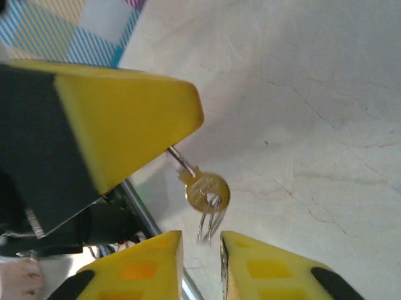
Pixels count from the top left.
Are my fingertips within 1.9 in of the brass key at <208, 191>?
yep
